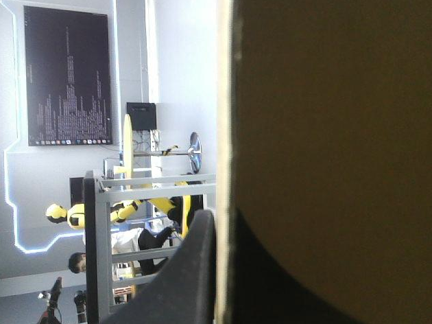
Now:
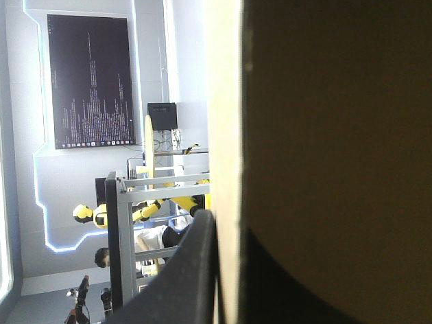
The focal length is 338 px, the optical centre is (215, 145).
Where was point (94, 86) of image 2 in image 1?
[72, 82]
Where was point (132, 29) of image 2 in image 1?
[113, 26]
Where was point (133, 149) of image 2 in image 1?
[110, 149]
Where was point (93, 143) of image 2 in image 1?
[68, 141]
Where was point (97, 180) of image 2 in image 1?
[71, 179]
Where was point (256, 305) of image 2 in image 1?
on the gripper
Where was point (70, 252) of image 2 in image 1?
[41, 253]
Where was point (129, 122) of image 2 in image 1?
[107, 121]
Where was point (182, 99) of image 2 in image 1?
[162, 100]
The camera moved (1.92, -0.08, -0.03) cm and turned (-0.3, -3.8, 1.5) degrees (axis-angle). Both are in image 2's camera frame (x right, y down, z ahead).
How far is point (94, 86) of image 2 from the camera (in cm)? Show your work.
Match in image 1: (72, 82)
Lens distortion: small
Without the rotation = (72, 82) rotated by (0.3, 3.8, -1.5) degrees = (96, 85)
Parallax in x = 96 − 94 = 2 px, too small to triangulate
Depth by eye ≈ 457.2 cm
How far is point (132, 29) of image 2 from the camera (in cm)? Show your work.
Match in image 1: (113, 26)
Lens distortion: small
Without the rotation = (113, 26) rotated by (0.3, 3.8, -1.5) degrees = (134, 29)
Parallax in x = 134 − 132 = 2 px, too small to triangulate
Depth by eye ≈ 462.9 cm
